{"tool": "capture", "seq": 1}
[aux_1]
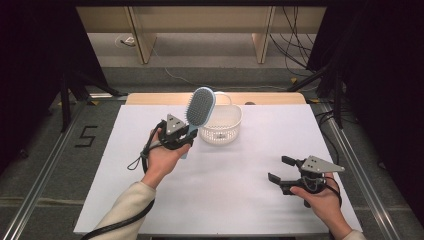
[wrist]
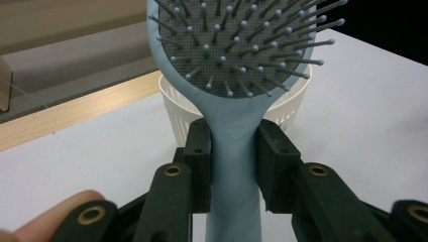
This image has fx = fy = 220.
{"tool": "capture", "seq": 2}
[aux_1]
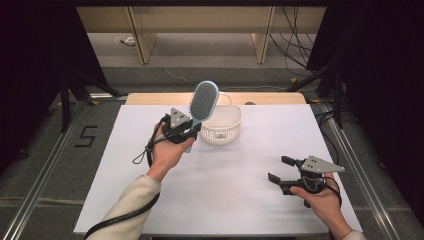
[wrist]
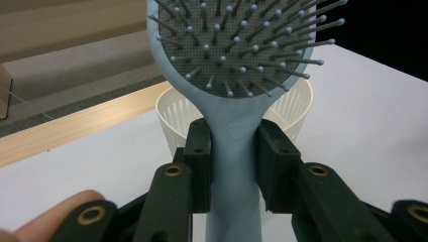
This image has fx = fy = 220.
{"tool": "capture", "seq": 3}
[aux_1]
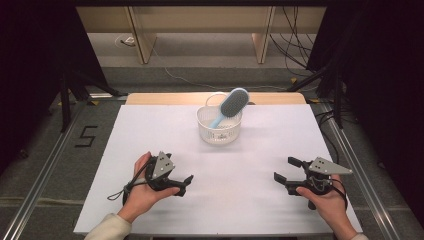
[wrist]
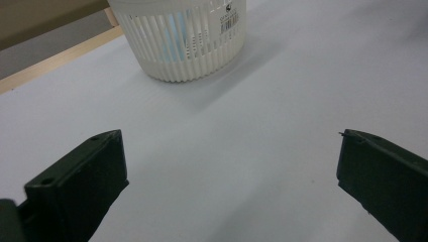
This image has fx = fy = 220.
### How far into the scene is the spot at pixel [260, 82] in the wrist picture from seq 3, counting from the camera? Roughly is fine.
248 mm.

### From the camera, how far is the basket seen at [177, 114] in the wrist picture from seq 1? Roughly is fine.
207 mm.

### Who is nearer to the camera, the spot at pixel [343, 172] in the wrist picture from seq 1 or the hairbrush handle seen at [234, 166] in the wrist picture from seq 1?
The hairbrush handle seen at [234, 166] in the wrist picture from seq 1.

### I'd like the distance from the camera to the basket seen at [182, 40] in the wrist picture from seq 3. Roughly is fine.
215 mm.

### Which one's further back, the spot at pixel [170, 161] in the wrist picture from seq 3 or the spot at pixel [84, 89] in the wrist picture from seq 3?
The spot at pixel [84, 89] in the wrist picture from seq 3.

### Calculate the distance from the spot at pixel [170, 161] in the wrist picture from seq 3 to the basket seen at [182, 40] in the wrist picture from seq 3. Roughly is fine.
117 mm.

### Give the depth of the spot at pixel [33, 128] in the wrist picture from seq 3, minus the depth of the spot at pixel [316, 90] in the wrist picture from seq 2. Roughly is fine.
-162 mm.

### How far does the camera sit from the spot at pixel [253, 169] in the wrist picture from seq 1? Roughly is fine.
94 mm.

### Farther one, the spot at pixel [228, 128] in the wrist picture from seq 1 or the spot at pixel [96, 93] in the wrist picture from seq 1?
The spot at pixel [96, 93] in the wrist picture from seq 1.

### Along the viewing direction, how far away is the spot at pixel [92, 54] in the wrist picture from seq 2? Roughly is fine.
2085 mm.

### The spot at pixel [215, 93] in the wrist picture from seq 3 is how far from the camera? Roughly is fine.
243 mm.

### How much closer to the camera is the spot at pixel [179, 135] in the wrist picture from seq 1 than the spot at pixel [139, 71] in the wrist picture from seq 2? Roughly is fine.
1612 mm.

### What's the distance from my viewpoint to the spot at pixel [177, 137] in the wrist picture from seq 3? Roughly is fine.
206 mm.

